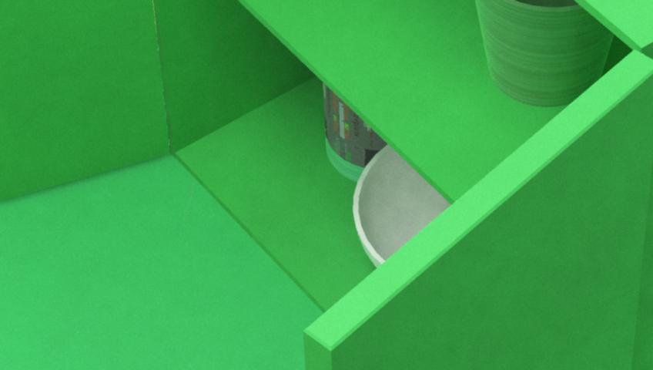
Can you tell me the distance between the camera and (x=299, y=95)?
1.526 metres

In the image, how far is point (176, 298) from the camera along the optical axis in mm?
1426

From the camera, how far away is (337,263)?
56.46 inches

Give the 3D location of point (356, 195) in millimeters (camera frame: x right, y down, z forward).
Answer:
(17, 6, 1403)

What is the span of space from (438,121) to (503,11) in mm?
77

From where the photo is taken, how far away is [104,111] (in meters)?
1.454

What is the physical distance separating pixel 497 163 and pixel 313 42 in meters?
0.127

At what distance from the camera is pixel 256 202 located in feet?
4.816

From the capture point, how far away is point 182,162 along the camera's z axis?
4.901ft

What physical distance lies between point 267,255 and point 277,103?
12.0cm

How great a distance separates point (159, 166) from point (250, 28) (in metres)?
0.104

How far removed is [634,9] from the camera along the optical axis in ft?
3.280

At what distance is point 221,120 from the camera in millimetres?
1506

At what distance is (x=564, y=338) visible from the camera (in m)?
1.048

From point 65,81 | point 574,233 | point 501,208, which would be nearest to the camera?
point 501,208

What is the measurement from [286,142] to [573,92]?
0.307m

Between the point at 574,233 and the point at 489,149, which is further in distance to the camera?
the point at 489,149

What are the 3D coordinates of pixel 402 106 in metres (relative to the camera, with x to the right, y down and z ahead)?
(0.039, -0.040, 1.242)

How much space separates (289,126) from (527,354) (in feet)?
1.664

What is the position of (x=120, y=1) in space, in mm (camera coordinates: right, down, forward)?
(-117, -105, 1395)

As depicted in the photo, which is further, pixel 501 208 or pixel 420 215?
pixel 420 215

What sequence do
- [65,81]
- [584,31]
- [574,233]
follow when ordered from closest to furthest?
[574,233] < [584,31] < [65,81]

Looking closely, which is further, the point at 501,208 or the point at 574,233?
the point at 574,233
